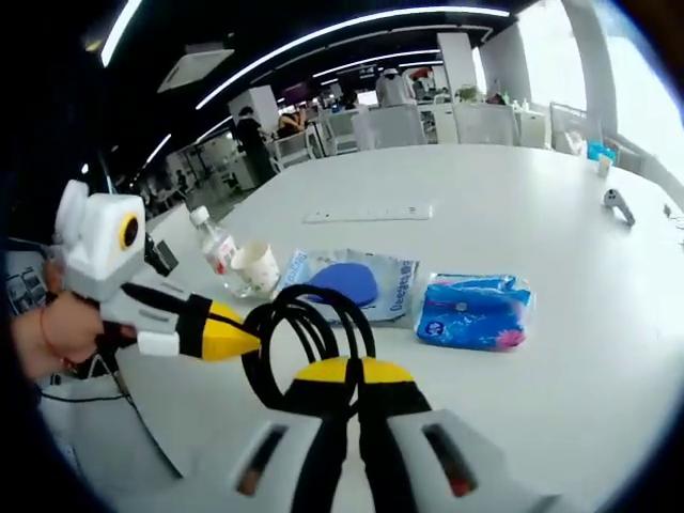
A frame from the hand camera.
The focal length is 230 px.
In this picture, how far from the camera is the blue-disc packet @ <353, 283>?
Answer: Around 320 millimeters.
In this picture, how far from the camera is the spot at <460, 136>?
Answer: Around 1104 millimeters.
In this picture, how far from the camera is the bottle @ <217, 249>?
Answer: Around 311 millimeters.
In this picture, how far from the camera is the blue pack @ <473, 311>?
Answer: Around 233 millimeters.
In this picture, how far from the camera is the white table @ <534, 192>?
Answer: Around 398 millimeters.
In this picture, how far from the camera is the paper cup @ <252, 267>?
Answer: Around 305 millimeters.
